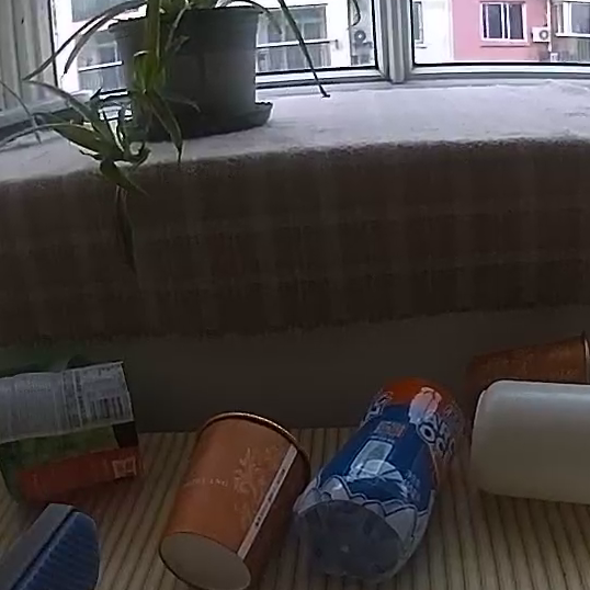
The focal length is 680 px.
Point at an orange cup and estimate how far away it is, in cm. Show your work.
Position in the image: (247, 469)
Opposite edges: (181, 480), (285, 528)
Size in the image = √((285 - 181)² + (528 - 480)²) = 115 px
Actual size ≈ 6.2 cm
Depth = focal length × actual size / size in the image = 680 × 6.2 / 115 = 36.7 cm
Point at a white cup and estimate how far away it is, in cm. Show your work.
Position in the image: (545, 440)
Opposite edges: (551, 500), (559, 384)
Size in the image = √((559 - 551)² + (500 - 384)²) = 116 px
Actual size ≈ 6.9 cm
Depth = focal length × actual size / size in the image = 680 × 6.9 / 116 = 40.4 cm
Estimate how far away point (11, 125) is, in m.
0.702
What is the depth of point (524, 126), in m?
0.520
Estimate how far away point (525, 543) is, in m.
0.368
